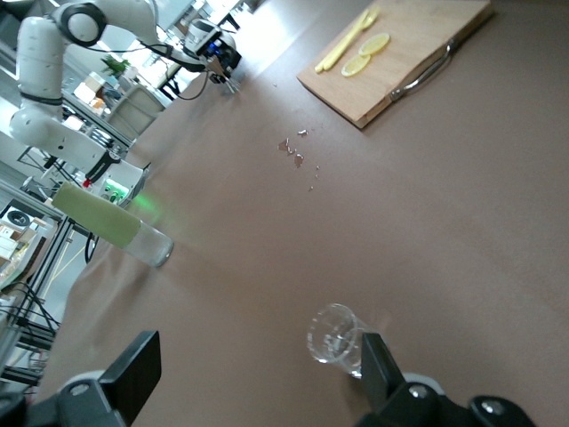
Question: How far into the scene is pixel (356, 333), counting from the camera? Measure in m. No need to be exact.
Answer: About 0.32 m

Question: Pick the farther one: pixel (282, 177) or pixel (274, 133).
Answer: Pixel (274, 133)

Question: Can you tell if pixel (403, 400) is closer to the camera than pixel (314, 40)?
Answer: Yes

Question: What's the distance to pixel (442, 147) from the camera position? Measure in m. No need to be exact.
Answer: About 0.40 m

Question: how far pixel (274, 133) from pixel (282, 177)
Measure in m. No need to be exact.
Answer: About 0.16 m

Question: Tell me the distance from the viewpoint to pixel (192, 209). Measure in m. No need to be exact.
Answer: About 0.78 m

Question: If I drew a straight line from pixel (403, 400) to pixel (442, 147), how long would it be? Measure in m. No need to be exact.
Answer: About 0.36 m

